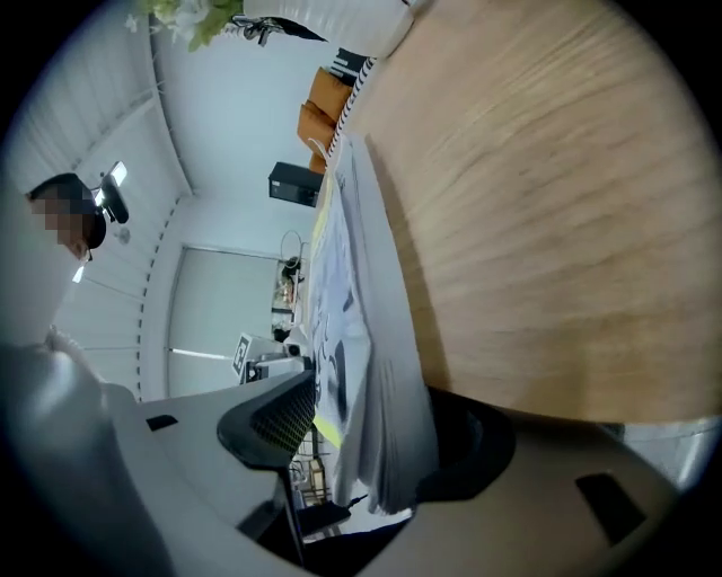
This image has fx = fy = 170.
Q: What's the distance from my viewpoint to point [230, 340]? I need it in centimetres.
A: 227.0 cm.
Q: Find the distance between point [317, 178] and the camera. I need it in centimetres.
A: 219.5 cm.
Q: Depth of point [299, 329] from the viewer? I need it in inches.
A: 91.8 in.
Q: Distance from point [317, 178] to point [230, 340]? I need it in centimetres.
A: 282.1 cm.
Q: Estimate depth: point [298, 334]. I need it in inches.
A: 91.6 in.
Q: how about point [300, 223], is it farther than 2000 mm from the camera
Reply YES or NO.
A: YES.
